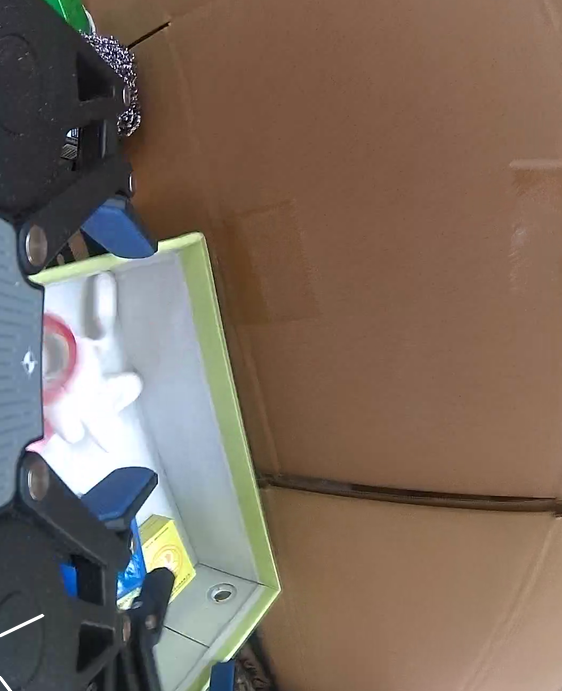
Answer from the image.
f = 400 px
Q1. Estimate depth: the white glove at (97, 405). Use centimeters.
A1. about 21.2 centimeters

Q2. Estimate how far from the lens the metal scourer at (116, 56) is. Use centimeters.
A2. about 16.5 centimeters

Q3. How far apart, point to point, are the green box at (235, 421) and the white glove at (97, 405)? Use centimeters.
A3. about 8.4 centimeters

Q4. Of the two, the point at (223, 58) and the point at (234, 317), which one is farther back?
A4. the point at (234, 317)

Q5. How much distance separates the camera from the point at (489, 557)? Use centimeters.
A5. about 22.1 centimeters

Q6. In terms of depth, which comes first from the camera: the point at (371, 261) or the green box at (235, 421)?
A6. the point at (371, 261)

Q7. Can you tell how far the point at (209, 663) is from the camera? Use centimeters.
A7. about 20.4 centimeters

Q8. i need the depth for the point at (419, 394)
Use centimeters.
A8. about 21.4 centimeters

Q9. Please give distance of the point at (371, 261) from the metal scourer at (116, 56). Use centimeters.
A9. about 18.6 centimeters

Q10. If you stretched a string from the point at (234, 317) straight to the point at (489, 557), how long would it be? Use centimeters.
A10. about 24.5 centimeters

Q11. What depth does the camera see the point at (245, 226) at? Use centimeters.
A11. about 21.9 centimeters

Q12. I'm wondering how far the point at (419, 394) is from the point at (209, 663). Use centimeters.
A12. about 22.9 centimeters

